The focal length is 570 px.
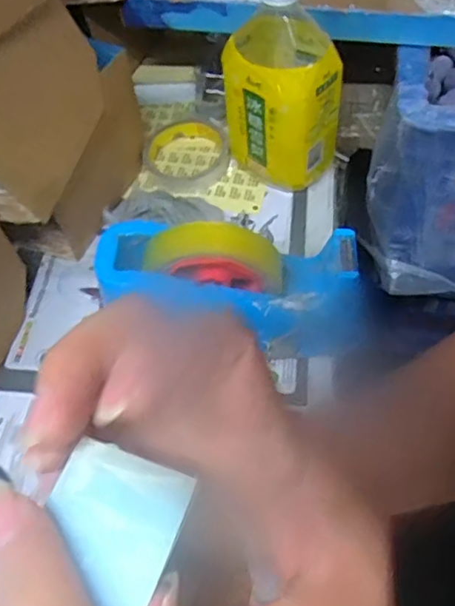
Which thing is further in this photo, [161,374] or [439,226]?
[439,226]

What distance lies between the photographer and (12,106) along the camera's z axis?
0.40 m

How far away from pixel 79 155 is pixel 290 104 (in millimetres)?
181

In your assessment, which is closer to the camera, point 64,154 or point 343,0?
point 64,154

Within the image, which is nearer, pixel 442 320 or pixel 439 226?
pixel 439 226

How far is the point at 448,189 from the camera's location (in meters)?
0.52

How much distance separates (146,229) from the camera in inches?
16.33

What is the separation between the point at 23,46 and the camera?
1.310 feet

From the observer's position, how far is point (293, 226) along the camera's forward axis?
0.54m

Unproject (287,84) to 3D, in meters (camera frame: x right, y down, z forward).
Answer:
(0.048, -0.177, 0.442)

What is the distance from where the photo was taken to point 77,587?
130 mm

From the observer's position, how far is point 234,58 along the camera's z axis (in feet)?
1.50

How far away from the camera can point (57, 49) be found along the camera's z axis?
0.43 meters

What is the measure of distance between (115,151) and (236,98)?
12.7 cm

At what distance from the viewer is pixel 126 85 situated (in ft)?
1.68

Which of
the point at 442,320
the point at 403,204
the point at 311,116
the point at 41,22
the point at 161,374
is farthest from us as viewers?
the point at 442,320

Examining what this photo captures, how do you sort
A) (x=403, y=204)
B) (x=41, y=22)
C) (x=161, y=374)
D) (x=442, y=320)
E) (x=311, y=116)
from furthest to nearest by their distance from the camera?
(x=442, y=320) > (x=403, y=204) > (x=311, y=116) > (x=41, y=22) > (x=161, y=374)

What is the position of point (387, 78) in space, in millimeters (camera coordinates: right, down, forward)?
(180, -254, 612)

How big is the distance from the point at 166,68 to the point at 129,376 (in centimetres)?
58.8

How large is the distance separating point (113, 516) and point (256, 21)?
18.09 inches

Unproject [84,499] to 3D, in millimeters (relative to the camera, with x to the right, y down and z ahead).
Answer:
(-36, 49, 148)

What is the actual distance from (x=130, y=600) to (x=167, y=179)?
0.47 meters
